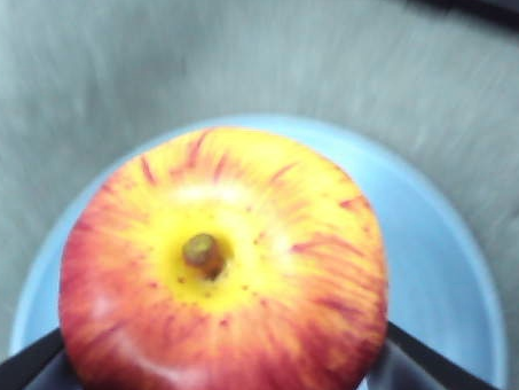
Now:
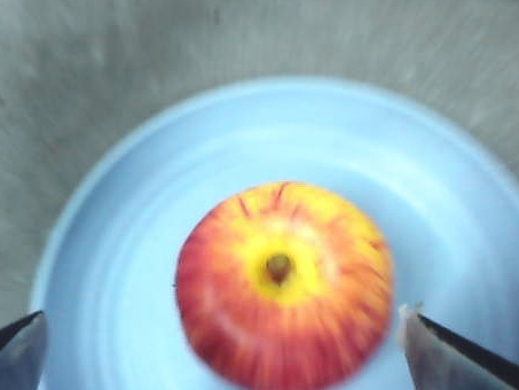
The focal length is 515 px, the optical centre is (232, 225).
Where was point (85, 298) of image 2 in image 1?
hidden
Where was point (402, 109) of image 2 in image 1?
[340, 140]
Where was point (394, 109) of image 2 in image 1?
[333, 140]
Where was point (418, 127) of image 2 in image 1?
[357, 155]
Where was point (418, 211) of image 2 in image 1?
hidden
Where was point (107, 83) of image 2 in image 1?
[87, 132]
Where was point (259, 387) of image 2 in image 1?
on the gripper
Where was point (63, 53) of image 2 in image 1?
[50, 107]
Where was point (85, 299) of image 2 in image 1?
hidden
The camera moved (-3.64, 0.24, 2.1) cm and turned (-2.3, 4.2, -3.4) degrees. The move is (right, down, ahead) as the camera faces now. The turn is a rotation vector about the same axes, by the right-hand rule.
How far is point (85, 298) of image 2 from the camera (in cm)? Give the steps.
In image 1: hidden, so can't triangulate
Depth ~ 21.4 cm
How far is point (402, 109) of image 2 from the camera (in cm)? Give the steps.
In image 1: (340, 140)
Lens distortion: small
Corrected for the turn = (340, 140) rotated by (2.3, -4.2, 3.4) degrees = (307, 125)
Parallax in x = 307 - 402 = -95 px
Pixels from centre = 307 - 232 = 75 px
Depth = (focal length * move right - pixels from centre * move ahead) / parallax = (515 * (-3.64) - 75 * 2.1) / (-95) = (-1874.6 - 157.5) / (-95) = -2032.1 / (-95) = 21.4 cm
